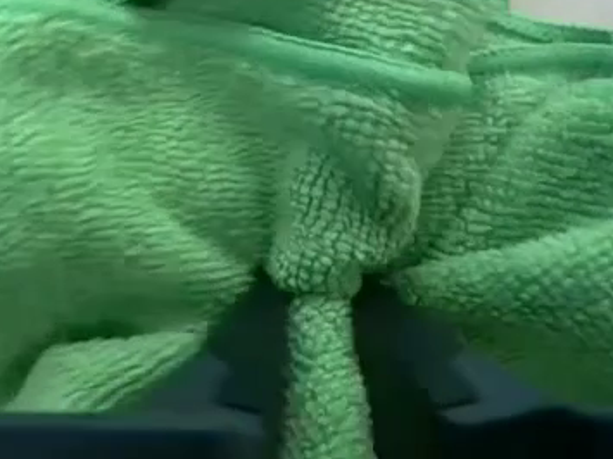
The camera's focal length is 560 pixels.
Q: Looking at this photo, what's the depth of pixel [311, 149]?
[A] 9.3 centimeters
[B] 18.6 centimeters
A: [A]
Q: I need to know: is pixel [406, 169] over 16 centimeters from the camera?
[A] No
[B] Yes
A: [A]
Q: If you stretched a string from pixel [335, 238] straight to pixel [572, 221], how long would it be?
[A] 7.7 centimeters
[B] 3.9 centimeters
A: [B]
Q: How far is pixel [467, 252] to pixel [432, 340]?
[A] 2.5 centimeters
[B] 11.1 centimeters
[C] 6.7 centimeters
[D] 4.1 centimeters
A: [A]
